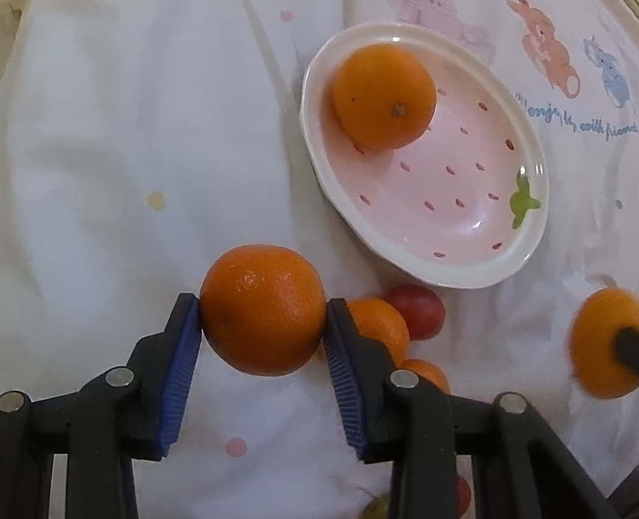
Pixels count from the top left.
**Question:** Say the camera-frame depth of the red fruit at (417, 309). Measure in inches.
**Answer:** Somewhere near 7.9 in.

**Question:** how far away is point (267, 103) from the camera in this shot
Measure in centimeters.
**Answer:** 20.3 cm.

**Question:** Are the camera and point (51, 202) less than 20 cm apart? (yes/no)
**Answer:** yes

